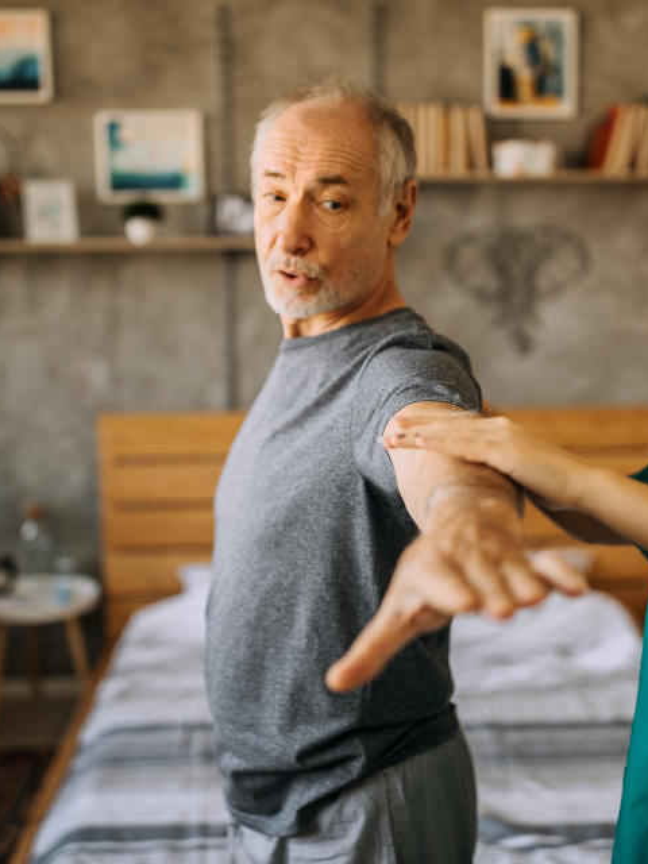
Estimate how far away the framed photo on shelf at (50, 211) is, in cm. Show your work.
Edge pixels: (50, 178), (50, 245)
Actual size ≈ 23.8 cm
Apparent size = 245 - 178 = 67 px
Focal length ≈ 980 px
Depth = focal length × actual size / apparent size = 980 × 23.8 / 67 = 348.1 cm
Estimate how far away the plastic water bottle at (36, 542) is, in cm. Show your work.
Edge pixels: (36, 503), (35, 573)
Actual size ≈ 26.4 cm
Apparent size = √((36 - 35)² + (573 - 503)²) = 70 px
Depth = focal length × actual size / apparent size = 980 × 26.4 / 70 = 369.6 cm
